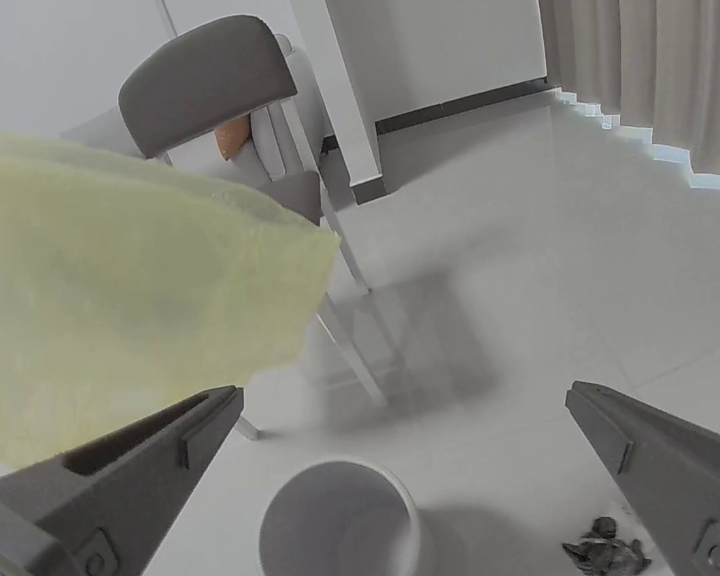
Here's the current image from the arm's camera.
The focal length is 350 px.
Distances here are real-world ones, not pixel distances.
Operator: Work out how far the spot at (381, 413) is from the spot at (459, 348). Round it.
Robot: Close to 23 cm.
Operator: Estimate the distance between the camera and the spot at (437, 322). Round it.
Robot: 89 cm or so.
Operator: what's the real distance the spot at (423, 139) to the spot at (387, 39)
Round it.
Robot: Just about 59 cm.
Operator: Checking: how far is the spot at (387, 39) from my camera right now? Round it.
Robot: Around 157 cm.
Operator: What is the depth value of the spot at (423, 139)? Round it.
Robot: It's roughly 173 cm from the lens.
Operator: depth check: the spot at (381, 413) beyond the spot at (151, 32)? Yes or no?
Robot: No
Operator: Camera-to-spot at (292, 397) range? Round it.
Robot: Maybe 89 cm.
